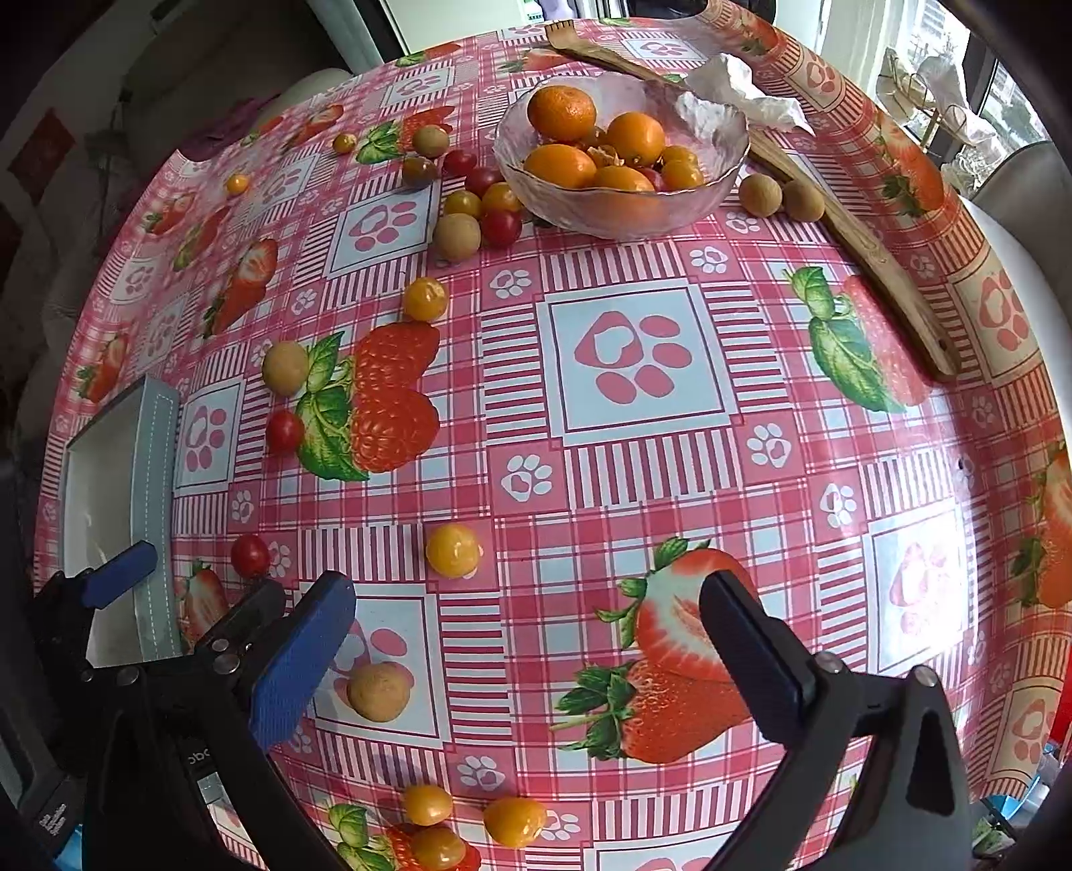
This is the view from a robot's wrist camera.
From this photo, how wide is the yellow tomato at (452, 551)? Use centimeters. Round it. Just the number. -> 2
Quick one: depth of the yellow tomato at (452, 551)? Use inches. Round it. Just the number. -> 6
